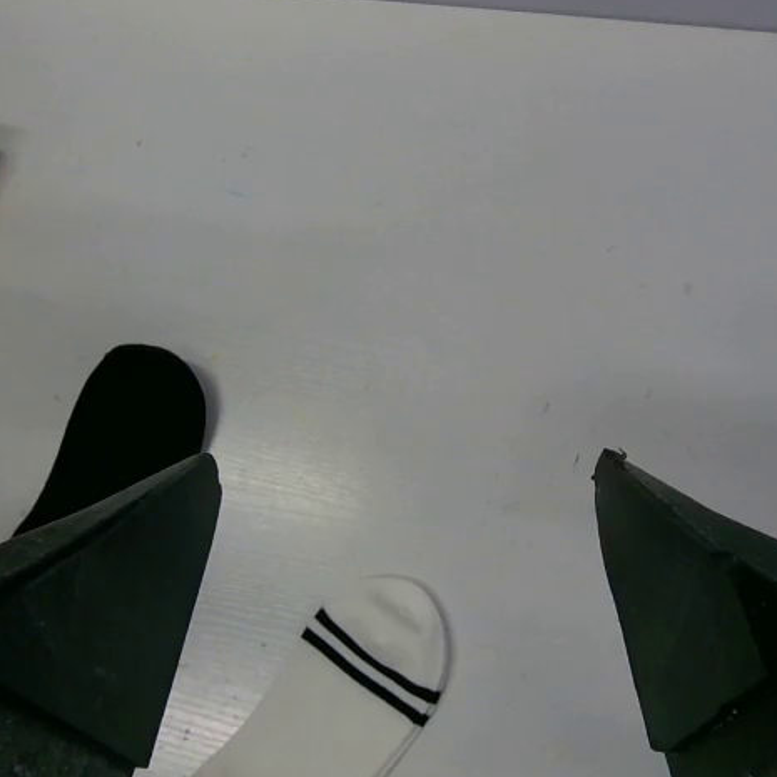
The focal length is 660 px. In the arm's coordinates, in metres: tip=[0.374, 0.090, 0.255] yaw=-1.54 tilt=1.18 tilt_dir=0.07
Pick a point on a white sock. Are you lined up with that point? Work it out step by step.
White sock: at (363, 680)
Spot straight below the gripper: (462, 545)
Offset right in the image ≈ -0.055 m
Offset up in the image ≈ -0.074 m
Image right, in the arm's axes = (cos(yaw), sin(yaw)) = (cos(-1.54), sin(-1.54)) = (0.031, -1.000)
Image up, in the arm's axes = (-sin(yaw), cos(yaw)) = (1.000, 0.031)
Move = offset right * image right + offset up * image up = -0.055 * (0.031, -1.000) + (-0.074) * (1.000, 0.031) = (-0.076, 0.053) m
New position = tip + move = (0.374, 0.090) + (-0.076, 0.053) = (0.298, 0.143) m
Distance to move = sqrt((-0.076)^2 + 0.053^2) = 0.093 m
Lined up (within 0.02 m)? 0.093 >= 0.02, so no
